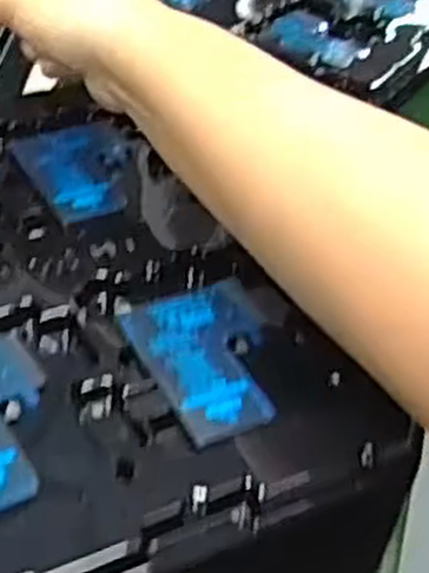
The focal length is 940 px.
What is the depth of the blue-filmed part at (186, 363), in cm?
38.9
